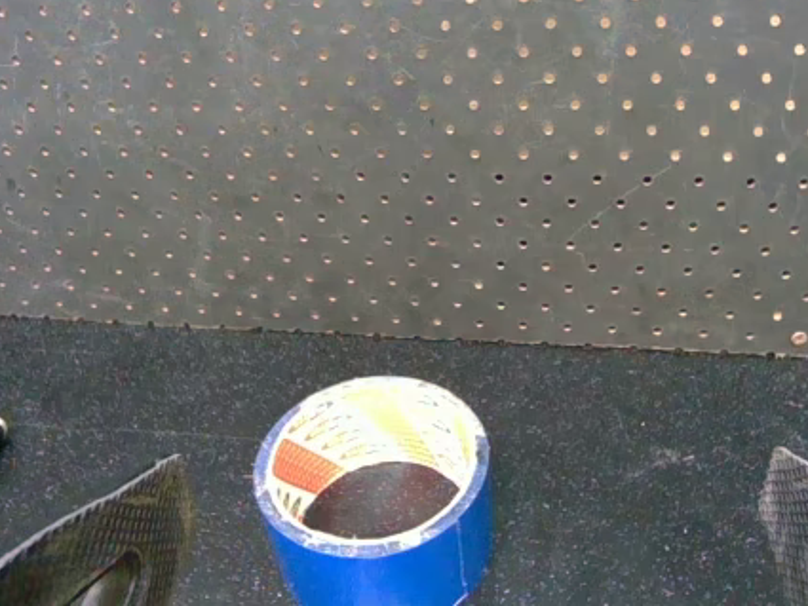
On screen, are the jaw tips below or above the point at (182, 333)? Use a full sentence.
The jaw tips appear below the point at (182, 333) in the photo.
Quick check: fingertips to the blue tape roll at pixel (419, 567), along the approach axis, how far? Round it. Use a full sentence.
Measured along the approach axis, the fingertips are short of the blue tape roll at pixel (419, 567) by 7 centimetres.
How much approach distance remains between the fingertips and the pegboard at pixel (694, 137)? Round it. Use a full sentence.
Along the gripper's pointing direction, the pegboard at pixel (694, 137) lies ahead of the fingertips by 23 centimetres.
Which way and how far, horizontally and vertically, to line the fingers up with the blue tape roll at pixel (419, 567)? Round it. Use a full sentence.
To line the gripper up with the blue tape roll at pixel (419, 567), it should move 2 centimetres left and 12 centimetres down.
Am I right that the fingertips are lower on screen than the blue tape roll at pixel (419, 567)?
No.
